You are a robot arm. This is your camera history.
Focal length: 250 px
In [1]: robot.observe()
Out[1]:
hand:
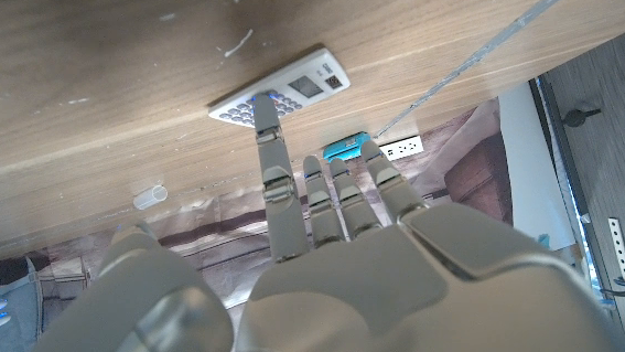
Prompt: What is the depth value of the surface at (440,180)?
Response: About 794mm

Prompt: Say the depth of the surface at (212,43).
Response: About 107mm

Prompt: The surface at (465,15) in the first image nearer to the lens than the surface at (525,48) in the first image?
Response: Yes

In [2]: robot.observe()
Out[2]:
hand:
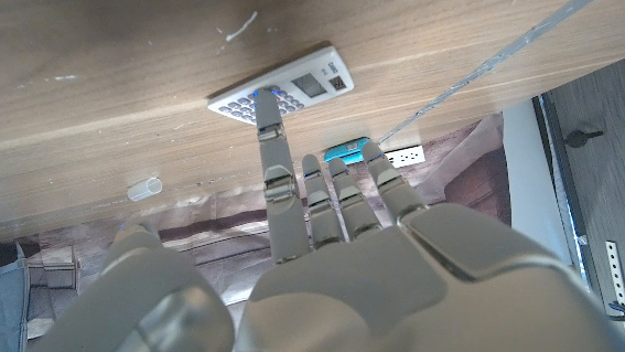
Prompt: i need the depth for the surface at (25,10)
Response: About 76mm

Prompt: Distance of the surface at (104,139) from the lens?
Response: About 182mm

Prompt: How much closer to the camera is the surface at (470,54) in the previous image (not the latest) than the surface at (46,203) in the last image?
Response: 144mm

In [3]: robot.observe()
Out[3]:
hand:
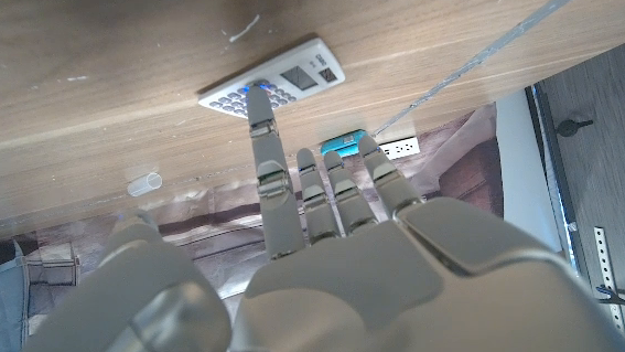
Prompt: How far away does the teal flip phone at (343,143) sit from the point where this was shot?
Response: About 423mm

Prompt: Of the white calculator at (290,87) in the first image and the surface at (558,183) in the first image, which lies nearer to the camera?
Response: The white calculator at (290,87) in the first image

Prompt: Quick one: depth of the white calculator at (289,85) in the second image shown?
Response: About 152mm

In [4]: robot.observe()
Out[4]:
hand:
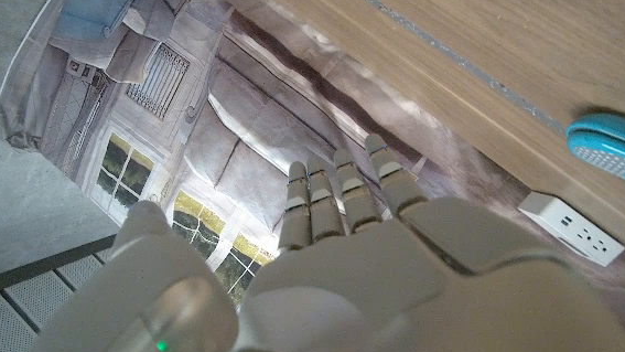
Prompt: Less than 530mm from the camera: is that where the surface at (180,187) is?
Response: No

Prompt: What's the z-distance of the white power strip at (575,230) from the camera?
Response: About 466mm

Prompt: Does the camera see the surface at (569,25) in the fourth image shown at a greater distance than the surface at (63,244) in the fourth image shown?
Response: No

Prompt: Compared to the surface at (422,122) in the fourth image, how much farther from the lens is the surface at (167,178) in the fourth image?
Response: About 175mm

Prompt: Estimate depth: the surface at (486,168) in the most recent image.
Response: About 554mm

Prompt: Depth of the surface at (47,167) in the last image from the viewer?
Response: About 1015mm

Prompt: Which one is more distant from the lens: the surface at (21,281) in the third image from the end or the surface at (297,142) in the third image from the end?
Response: The surface at (21,281) in the third image from the end

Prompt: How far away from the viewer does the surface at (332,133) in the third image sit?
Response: About 383mm

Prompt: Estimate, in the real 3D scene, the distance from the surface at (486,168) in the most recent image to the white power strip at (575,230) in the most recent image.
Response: About 171mm

